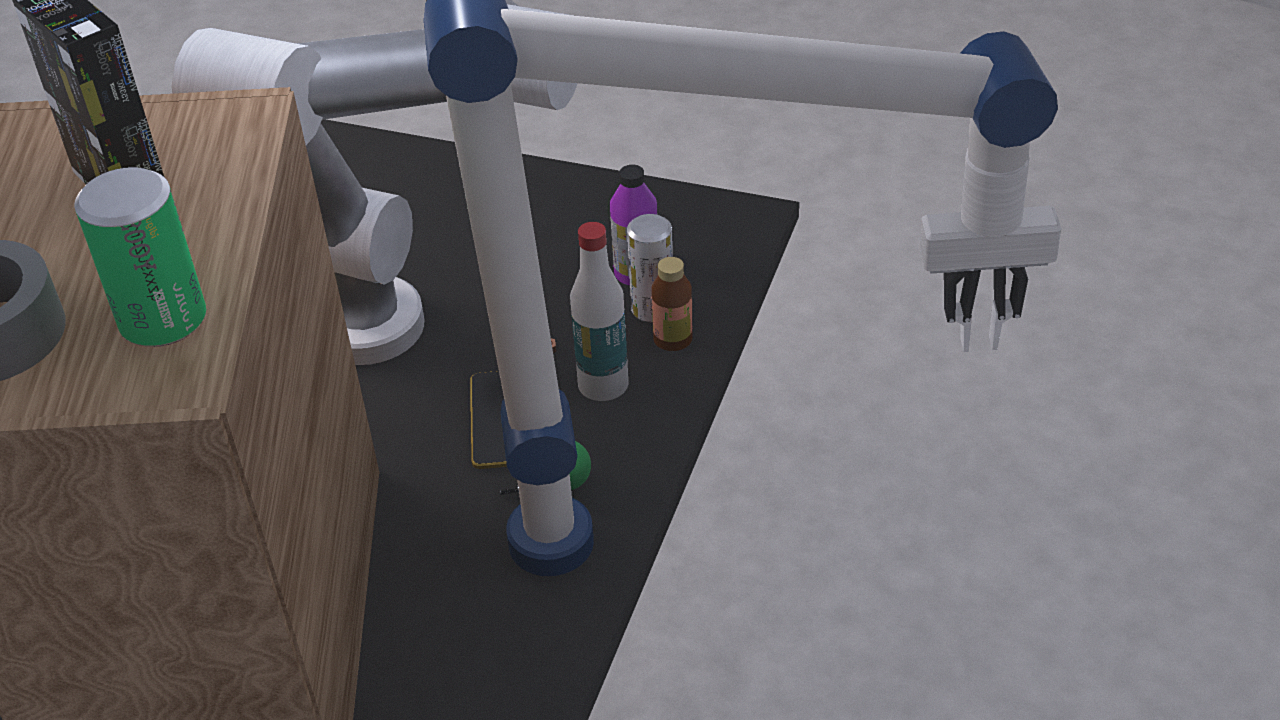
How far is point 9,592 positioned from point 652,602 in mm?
1454

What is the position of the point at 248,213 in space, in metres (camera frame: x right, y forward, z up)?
(-0.320, 1.272, 0.120)

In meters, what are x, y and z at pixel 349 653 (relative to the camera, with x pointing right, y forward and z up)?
(-0.283, 1.515, -0.286)

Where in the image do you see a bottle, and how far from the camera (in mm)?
(671, 306), 1827 mm

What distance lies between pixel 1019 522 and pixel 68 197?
1.815 metres

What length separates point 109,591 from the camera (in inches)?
48.30

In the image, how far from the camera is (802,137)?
3.493 meters

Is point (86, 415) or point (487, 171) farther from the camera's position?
point (487, 171)

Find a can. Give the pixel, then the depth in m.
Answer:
(646,259), 1.841 m

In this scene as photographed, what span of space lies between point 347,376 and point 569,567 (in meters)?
0.304

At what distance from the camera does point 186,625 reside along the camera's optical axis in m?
1.261

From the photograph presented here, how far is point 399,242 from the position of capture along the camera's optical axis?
1.824m

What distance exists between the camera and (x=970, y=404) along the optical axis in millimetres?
2868

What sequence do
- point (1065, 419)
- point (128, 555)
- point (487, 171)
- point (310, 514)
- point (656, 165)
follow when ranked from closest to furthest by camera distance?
point (128, 555) < point (487, 171) < point (310, 514) < point (1065, 419) < point (656, 165)

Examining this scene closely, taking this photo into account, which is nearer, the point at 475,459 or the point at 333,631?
the point at 333,631

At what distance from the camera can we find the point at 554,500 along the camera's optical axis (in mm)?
1579

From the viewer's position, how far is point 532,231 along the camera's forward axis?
1364 mm

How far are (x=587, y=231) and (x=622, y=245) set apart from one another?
0.248m

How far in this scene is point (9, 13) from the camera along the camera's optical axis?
13.174 ft
